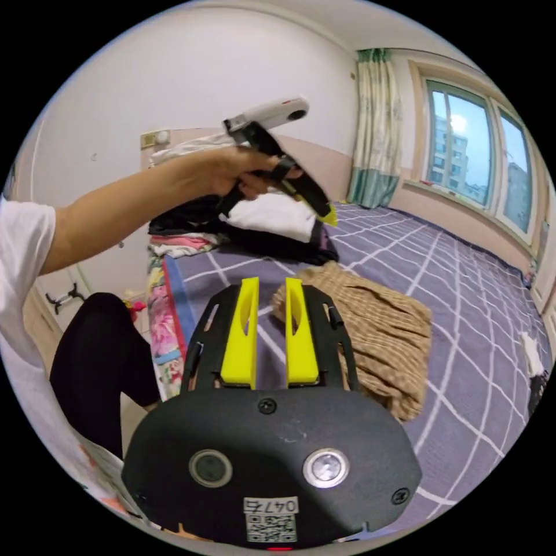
Please compute the straight-line distance between the point at (391, 199) and the point at (292, 147). (in mm)
1317

Please compute the straight-line distance between the point at (266, 323) and the point at (278, 377). (in mm)
113

Please compute the straight-line distance between the point at (355, 211) and the point at (413, 226). (in mm)
597

